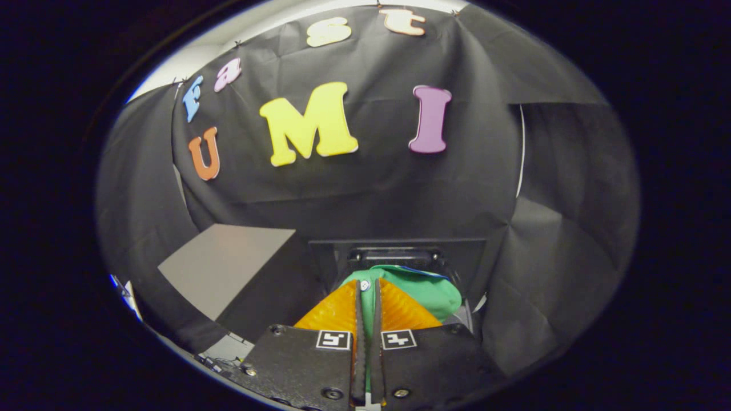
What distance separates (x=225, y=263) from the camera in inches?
10.57

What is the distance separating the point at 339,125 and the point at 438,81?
413mm

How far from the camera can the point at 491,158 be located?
54.5 centimetres

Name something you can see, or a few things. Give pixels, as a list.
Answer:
- green garment (425, 290)

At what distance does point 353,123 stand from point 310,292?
625 millimetres

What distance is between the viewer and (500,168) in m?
0.539

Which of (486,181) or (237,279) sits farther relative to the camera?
(486,181)

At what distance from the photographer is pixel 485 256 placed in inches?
26.89

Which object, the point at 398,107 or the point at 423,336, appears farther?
the point at 398,107

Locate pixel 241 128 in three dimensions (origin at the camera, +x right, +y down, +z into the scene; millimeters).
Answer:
(-559, -394, 570)

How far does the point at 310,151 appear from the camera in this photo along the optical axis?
2.025ft

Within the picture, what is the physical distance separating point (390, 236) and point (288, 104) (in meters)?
0.760

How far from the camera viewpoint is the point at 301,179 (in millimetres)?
685

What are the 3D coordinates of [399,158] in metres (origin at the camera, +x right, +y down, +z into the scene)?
(0.105, -0.204, 0.642)

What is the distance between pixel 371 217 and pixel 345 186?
185 mm

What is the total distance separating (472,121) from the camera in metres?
0.527

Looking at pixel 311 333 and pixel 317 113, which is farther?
pixel 317 113

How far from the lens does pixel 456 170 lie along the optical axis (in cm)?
64.9
